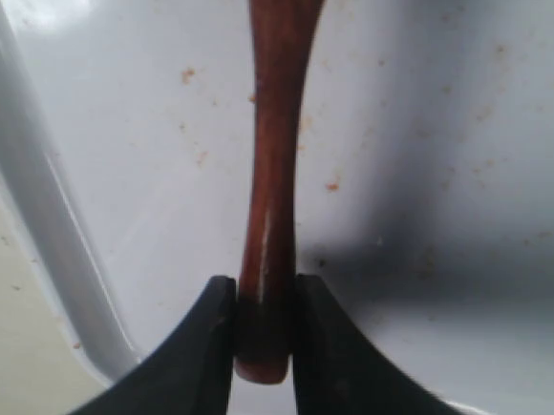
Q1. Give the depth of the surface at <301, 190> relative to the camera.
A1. roughly 4.8 inches

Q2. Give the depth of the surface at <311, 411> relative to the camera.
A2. roughly 3.5 inches

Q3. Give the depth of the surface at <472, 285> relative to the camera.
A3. roughly 5.0 inches

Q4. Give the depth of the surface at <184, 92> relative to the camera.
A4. roughly 4.4 inches

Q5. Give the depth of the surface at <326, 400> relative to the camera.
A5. roughly 2.8 inches

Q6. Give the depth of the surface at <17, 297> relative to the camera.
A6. roughly 7.1 inches

